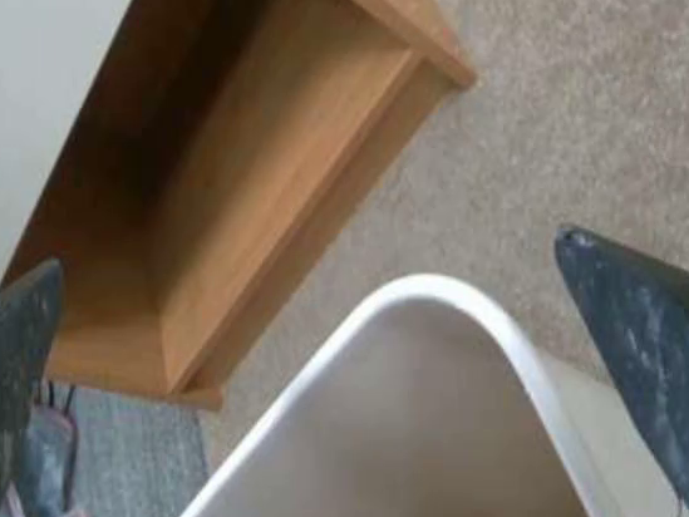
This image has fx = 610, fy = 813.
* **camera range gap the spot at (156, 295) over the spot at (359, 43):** 155 millimetres
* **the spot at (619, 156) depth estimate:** 454 millimetres
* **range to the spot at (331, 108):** 558 millimetres
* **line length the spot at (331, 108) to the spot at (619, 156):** 233 millimetres
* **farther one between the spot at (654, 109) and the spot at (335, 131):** the spot at (335, 131)
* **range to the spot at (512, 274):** 493 millimetres
